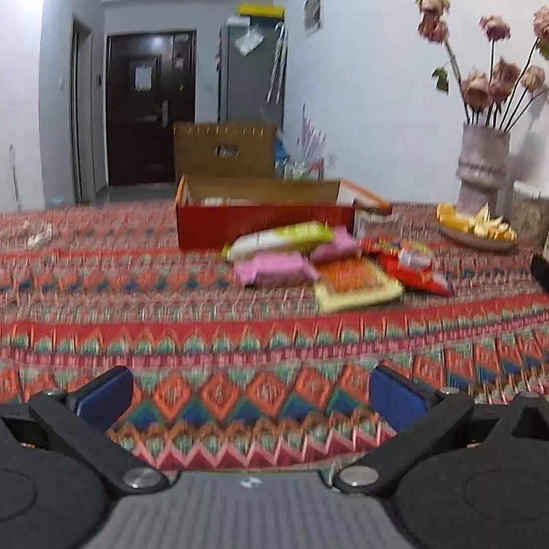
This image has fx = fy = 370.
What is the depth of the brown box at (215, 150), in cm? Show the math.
True size: about 37.5 cm
Edges: (174, 150), (274, 150)
Size in the image = 274 - 174 = 100 px
Distance from the camera = focal length * true size / size in the image = 370 * 37.5 / 100 = 138.8 cm
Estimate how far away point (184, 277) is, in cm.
44.4
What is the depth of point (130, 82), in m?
4.111
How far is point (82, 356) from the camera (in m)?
0.292
